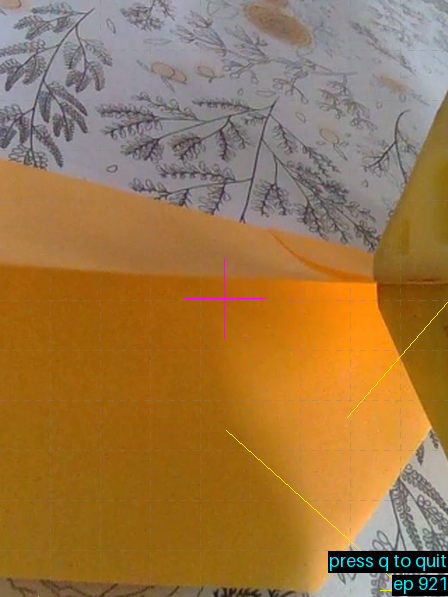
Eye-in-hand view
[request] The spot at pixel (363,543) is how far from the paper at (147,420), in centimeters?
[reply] about 5.2 cm
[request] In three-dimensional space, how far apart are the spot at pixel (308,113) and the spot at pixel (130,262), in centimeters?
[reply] about 14.5 cm
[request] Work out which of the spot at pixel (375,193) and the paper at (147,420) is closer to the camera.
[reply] the paper at (147,420)
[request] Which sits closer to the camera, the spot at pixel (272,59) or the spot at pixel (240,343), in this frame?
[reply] the spot at pixel (240,343)
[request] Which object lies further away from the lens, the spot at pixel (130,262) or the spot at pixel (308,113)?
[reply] the spot at pixel (308,113)
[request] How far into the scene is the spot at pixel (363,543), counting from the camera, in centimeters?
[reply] about 10.9 cm
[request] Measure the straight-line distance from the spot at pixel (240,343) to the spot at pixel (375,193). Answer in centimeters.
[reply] about 12.1 cm
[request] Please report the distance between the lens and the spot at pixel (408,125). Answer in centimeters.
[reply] about 25.8 cm
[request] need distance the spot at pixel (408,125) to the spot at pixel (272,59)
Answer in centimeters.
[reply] about 7.1 cm
